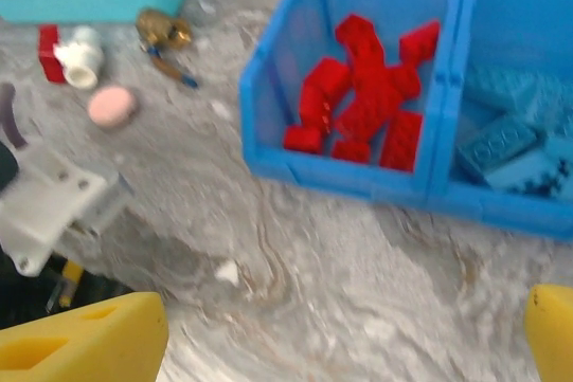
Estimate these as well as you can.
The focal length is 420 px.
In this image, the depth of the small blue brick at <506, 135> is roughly 14.4 inches.
